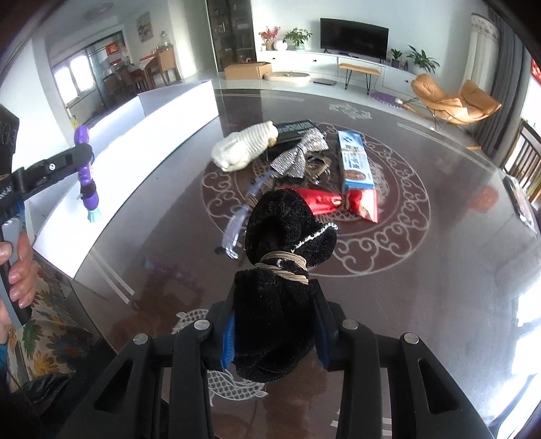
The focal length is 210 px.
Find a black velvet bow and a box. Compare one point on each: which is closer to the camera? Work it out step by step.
Black velvet bow: pixel (281, 280), depth ≈ 9.7 cm
Box: pixel (135, 142), depth ≈ 25.9 cm
Compare the depths: 9.7 < 25.9
Answer: black velvet bow
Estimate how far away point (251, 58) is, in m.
2.198
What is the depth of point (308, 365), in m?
0.150
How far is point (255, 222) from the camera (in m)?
0.115
